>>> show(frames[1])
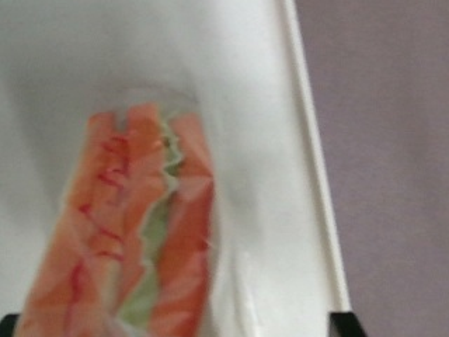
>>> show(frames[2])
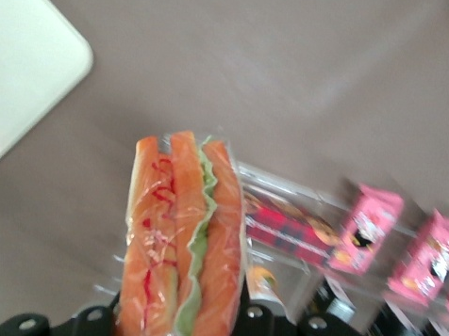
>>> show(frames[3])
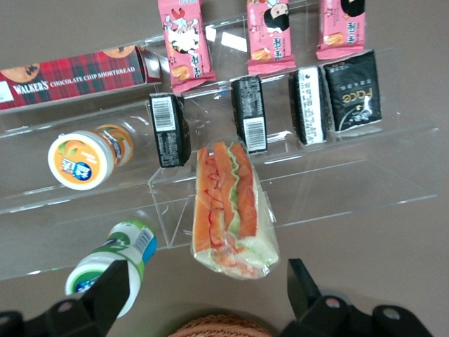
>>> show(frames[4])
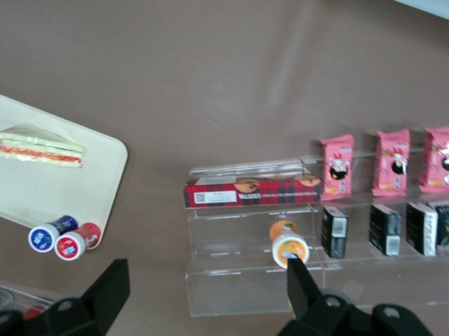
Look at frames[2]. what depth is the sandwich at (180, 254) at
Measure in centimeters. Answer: Looks like 13.5 centimeters.
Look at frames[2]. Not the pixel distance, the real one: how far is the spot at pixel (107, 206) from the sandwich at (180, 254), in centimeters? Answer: It's about 42.5 centimeters.
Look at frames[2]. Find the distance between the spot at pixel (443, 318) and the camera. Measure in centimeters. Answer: I'd estimate 50.5 centimeters.
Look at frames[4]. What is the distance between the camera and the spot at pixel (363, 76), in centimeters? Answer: Maybe 54.0 centimeters.
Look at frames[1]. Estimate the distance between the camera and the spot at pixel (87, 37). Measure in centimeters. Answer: Somewhere near 20.8 centimeters.
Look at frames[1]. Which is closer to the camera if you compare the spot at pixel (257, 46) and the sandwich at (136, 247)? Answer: Should be the sandwich at (136, 247).
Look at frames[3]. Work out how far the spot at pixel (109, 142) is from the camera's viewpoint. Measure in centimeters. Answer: Around 27.2 centimeters.
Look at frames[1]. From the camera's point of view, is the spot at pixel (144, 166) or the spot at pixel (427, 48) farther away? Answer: The spot at pixel (427, 48) is further away.
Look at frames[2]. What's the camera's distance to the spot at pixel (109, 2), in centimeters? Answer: About 48.2 centimeters from the camera.
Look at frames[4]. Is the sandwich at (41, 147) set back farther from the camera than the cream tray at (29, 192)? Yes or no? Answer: No
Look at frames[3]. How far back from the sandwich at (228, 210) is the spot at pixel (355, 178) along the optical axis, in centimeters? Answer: Looks like 22.9 centimeters.
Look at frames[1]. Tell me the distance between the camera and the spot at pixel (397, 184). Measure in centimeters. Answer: The camera is 22.4 centimeters from the spot at pixel (397, 184).
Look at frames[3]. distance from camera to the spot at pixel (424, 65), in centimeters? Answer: About 38.2 centimeters.
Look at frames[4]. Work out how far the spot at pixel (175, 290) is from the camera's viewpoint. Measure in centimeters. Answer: The camera is 62.2 centimeters from the spot at pixel (175, 290).
